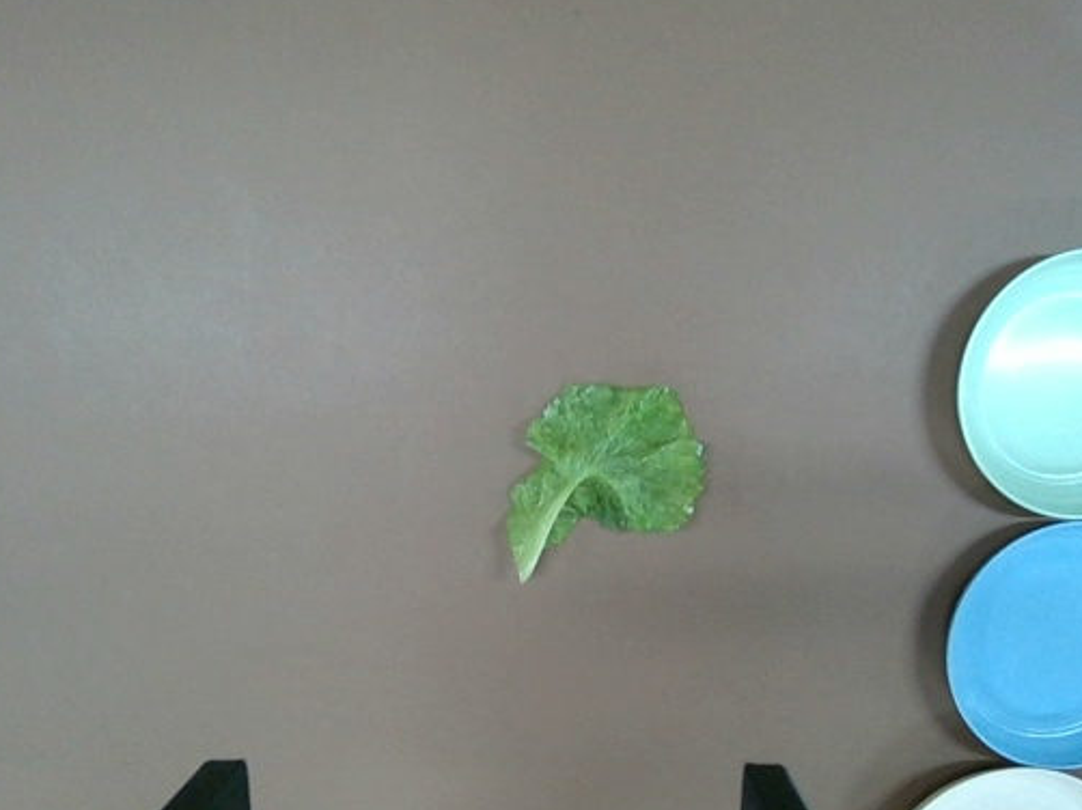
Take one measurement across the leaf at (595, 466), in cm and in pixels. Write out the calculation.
True span ≈ 14.1 cm
Edge pixels: (512, 494), (692, 434)
Apparent span = √((692 − 512)² + (494 − 434)²) = 190 px
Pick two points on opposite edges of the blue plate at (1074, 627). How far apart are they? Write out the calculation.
True span ≈ 19.8 cm
Edge pixels: (1071, 524), (1071, 767)
Apparent span = 767 − 524 = 243 px
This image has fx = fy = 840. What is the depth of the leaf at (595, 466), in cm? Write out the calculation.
Distance = focal length × true span / apparent span = 840 × 14.1 / 190 = 62.3 cm
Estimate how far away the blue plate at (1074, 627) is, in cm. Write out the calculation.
Distance = focal length × true span / apparent span = 840 × 19.8 / 243 = 68.4 cm
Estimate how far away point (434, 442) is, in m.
0.621
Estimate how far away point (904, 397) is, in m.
0.632
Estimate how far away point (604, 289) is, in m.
0.611
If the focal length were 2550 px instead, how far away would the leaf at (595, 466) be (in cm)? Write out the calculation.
Distance = focal length × true span / apparent span = 2550 × 14.1 / 190 = 189.2 cm
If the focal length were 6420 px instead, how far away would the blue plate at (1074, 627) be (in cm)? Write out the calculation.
Distance = focal length × true span / apparent span = 6420 × 19.8 / 243 = 523.1 cm
